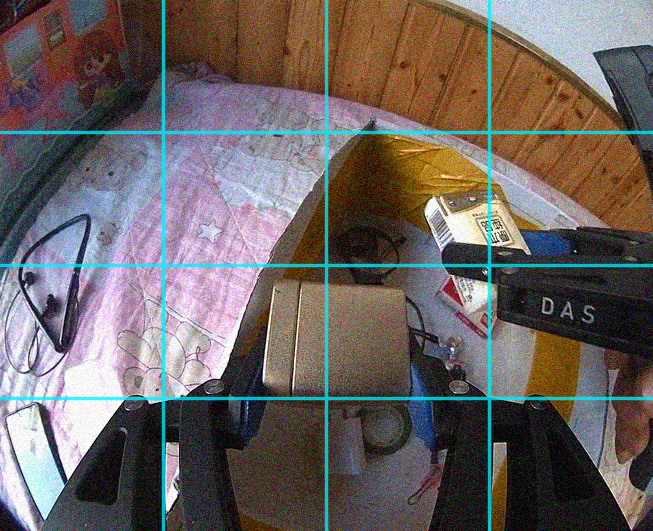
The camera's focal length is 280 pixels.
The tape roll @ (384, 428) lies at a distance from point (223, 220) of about 247 millimeters.
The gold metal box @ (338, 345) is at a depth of 94 millimeters.
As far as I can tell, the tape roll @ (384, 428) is 195 millimeters from the camera.
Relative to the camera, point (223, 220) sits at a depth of 279 millimeters.
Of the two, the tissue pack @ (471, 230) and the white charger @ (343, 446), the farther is the white charger.
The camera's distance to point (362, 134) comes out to 200 millimeters.
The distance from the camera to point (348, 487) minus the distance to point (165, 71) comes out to -205 millimeters.
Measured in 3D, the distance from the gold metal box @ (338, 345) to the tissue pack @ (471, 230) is 108 millimeters.
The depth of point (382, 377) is 89 millimeters.
